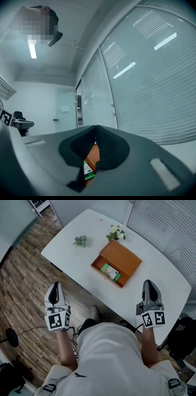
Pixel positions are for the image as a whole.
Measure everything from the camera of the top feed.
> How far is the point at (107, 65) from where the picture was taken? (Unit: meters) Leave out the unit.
0.73
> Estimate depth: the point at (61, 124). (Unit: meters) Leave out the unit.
1.86
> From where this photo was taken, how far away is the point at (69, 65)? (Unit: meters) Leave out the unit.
2.20
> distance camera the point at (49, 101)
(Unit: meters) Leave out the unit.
1.80
